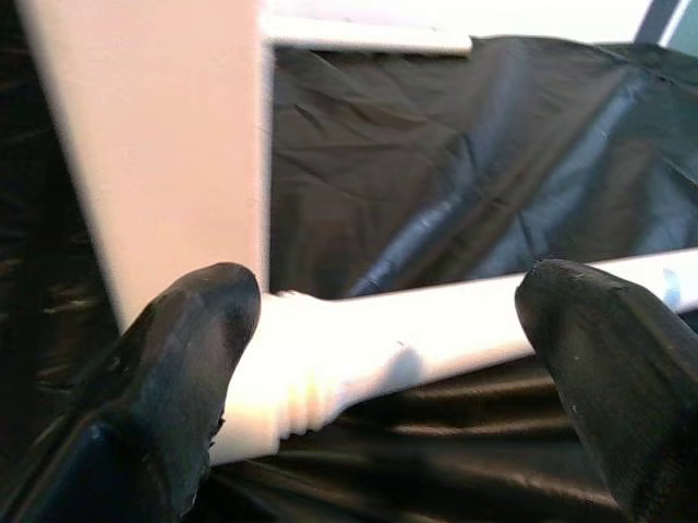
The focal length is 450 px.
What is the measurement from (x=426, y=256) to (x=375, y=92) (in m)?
0.268

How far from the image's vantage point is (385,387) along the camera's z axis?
163 millimetres

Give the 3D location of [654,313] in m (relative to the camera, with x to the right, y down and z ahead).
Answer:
(0.046, 0.008, 0.067)

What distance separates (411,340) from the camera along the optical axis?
0.162 m

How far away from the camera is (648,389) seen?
0.205 ft

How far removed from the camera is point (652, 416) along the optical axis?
0.061 metres

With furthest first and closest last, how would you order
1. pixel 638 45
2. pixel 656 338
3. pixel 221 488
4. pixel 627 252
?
1. pixel 638 45
2. pixel 627 252
3. pixel 221 488
4. pixel 656 338

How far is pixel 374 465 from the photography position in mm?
160

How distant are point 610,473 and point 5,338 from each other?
20.6 centimetres

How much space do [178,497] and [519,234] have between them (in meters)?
0.263

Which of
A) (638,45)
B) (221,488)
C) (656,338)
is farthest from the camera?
(638,45)

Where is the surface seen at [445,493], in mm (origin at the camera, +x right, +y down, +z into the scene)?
(33, 83, 156)

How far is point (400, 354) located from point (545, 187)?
9.23 inches

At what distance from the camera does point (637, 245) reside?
288mm

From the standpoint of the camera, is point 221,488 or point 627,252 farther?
point 627,252

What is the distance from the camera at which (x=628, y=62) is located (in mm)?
606

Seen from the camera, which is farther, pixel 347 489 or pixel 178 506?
pixel 347 489

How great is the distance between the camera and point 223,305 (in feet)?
0.267

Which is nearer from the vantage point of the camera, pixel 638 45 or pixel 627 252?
pixel 627 252

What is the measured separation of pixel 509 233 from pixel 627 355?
232mm

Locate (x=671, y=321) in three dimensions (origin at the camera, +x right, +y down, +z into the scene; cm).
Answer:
(4.7, 0.9, 6.5)

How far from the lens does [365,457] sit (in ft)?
0.532
